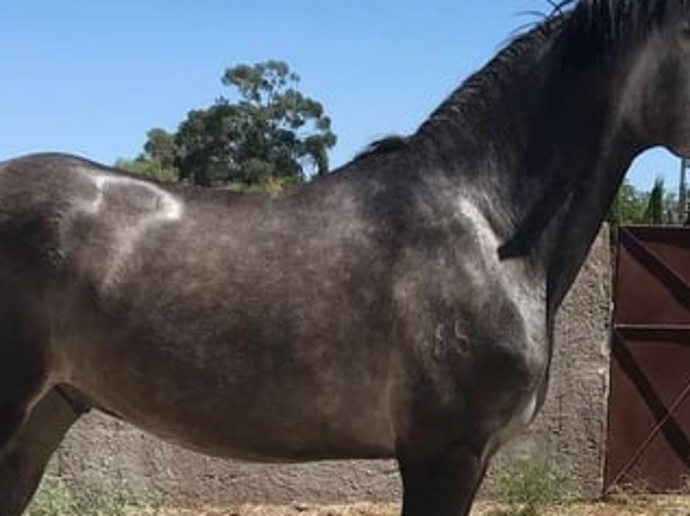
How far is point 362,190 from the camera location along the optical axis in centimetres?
366

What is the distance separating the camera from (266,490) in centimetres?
801

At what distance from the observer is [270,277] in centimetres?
350

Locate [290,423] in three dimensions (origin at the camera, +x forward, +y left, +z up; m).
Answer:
(3.50, 0.16, -0.49)

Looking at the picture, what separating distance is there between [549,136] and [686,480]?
243 inches

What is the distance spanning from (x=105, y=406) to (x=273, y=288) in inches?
26.3

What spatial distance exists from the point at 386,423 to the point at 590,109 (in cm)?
117

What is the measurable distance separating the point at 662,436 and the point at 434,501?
6.15m

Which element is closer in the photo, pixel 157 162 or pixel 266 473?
pixel 266 473

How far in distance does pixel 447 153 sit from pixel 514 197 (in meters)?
0.25

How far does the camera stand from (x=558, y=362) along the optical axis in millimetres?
8443

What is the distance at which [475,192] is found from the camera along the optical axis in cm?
361

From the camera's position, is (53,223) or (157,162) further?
(157,162)

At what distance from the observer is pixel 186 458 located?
7.81 metres

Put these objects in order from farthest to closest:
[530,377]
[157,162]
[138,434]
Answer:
[157,162] → [138,434] → [530,377]

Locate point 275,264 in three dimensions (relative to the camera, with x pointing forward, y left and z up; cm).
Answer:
(352, 21, -2)

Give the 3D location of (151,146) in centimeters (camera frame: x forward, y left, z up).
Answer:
(5203, 851, 487)

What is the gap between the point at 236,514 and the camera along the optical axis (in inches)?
311

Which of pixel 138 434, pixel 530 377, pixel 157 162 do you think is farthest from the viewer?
pixel 157 162

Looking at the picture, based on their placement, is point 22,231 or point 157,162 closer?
point 22,231

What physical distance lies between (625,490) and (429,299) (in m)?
5.98

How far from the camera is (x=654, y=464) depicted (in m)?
9.09

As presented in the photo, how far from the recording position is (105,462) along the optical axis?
25.2 ft
